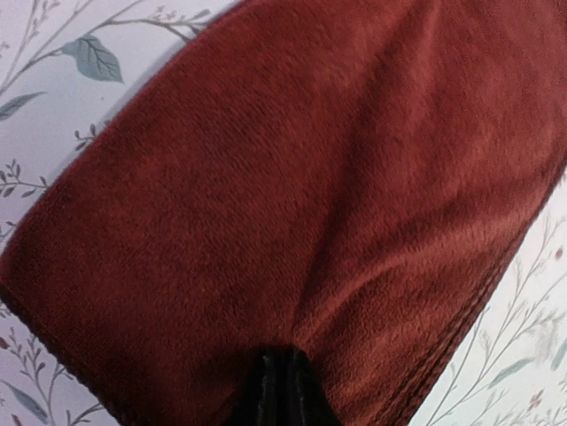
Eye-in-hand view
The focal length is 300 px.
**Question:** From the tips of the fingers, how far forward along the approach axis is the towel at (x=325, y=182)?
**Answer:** Approximately 0.028 meters

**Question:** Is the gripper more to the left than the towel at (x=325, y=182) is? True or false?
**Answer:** True

